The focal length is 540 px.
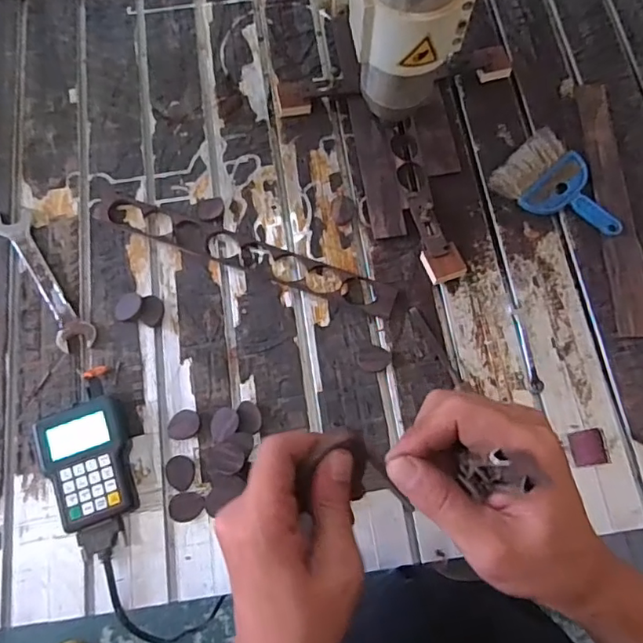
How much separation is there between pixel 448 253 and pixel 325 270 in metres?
0.177

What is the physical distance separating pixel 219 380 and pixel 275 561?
49.5 cm

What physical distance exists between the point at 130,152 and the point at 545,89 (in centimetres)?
66.6

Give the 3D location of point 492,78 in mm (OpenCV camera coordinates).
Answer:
(275, -390, 864)

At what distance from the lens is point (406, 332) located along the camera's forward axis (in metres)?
0.748

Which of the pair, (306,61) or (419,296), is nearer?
(419,296)

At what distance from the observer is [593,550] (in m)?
0.266

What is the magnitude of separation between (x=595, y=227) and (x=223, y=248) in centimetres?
54.4

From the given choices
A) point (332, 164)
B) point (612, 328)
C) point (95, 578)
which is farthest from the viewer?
point (332, 164)

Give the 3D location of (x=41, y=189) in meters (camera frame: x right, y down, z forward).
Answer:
(-0.426, -0.201, 0.819)

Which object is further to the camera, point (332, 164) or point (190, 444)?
point (332, 164)

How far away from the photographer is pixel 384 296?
757 millimetres

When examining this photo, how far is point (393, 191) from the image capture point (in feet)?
2.651

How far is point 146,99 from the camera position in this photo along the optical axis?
87.2cm

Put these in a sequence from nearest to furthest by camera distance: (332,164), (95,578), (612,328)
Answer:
(95,578), (612,328), (332,164)

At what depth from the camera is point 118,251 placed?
79.0 centimetres

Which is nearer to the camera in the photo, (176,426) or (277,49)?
(176,426)

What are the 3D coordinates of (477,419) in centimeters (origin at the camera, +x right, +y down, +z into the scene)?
(7.2, 4.5, 24.9)

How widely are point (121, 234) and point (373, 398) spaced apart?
0.439 metres

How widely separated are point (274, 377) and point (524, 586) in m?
0.512

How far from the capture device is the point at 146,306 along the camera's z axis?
75.4 cm

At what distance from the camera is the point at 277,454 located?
0.879 feet

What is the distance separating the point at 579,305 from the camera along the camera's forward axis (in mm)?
761
